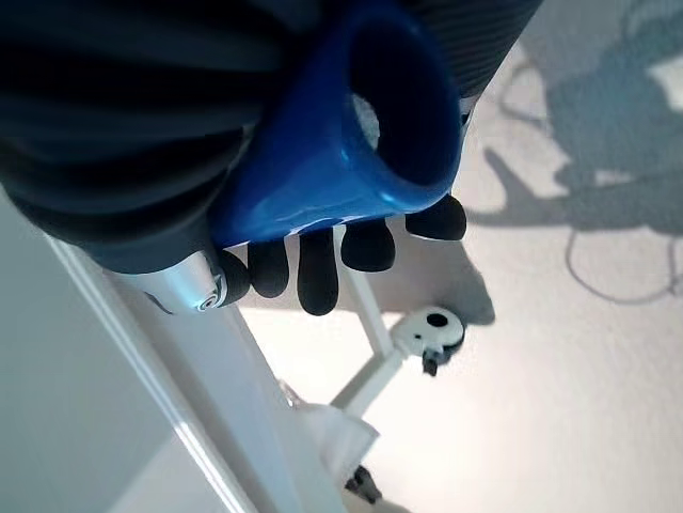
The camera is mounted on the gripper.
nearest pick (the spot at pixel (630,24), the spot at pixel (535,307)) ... the spot at pixel (630,24)
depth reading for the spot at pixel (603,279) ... 0.50 metres
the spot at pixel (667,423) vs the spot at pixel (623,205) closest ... the spot at pixel (623,205)
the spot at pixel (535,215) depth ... 0.52 metres
